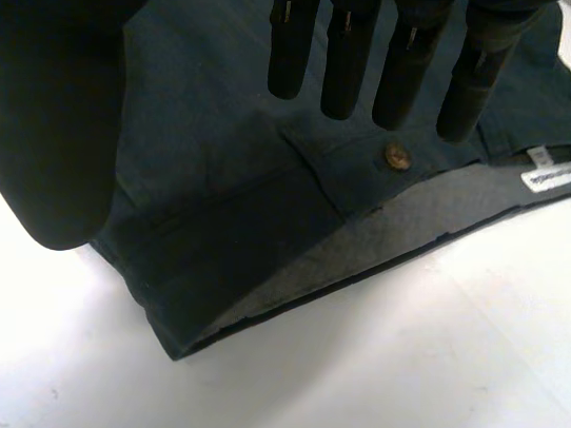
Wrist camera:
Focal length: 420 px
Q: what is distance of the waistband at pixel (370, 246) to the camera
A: approximately 22.0 cm
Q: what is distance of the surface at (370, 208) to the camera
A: approximately 23.0 cm
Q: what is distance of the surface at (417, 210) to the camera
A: approximately 24.4 cm
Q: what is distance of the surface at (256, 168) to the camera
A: approximately 21.8 cm
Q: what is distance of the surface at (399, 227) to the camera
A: approximately 23.4 cm
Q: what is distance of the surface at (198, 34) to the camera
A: approximately 25.4 cm
